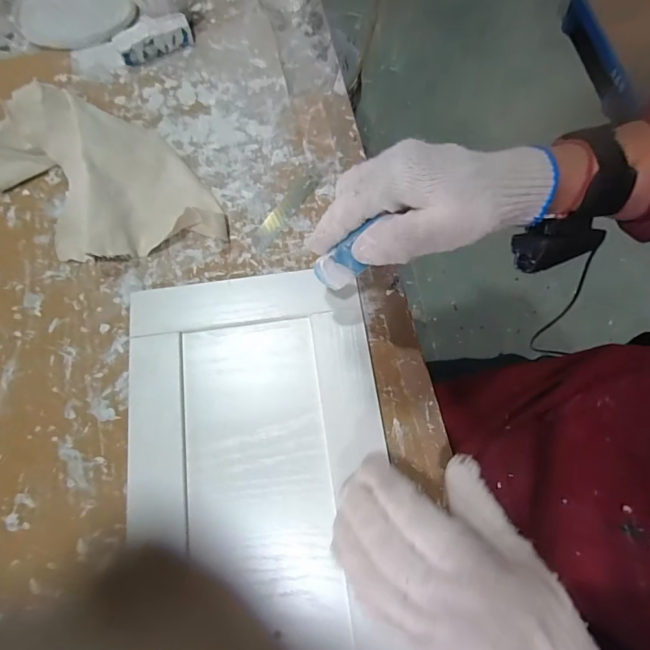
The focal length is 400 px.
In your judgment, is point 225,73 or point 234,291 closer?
point 234,291

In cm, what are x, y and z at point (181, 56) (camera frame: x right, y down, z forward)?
(-14.8, -27.3, 43.9)

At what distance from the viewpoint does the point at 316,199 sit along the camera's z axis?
36.8cm

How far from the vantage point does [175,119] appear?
40.5 cm

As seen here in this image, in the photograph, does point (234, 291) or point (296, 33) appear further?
point (296, 33)

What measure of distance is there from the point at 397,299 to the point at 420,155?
0.122 metres

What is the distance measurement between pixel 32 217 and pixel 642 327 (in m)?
1.345

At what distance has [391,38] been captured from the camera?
1547 millimetres

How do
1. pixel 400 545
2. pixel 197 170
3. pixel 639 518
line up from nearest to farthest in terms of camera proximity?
pixel 400 545 < pixel 639 518 < pixel 197 170

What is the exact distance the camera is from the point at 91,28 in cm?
45.1

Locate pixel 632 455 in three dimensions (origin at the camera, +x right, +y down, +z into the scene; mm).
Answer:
(210, 89, 263)

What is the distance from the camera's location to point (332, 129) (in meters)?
0.396

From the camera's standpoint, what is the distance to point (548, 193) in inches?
9.88

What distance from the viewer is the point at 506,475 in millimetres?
339

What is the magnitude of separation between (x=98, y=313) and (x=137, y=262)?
53 mm

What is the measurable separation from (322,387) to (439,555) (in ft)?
0.463

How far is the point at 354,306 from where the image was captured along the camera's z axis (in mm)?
312

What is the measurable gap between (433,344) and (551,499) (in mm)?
860

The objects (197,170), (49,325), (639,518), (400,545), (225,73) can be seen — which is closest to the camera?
(400,545)

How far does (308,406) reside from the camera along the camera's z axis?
0.972ft

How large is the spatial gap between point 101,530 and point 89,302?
0.178 metres

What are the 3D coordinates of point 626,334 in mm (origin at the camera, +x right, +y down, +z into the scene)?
(842, 29, 1104)

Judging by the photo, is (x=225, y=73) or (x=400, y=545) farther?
(x=225, y=73)
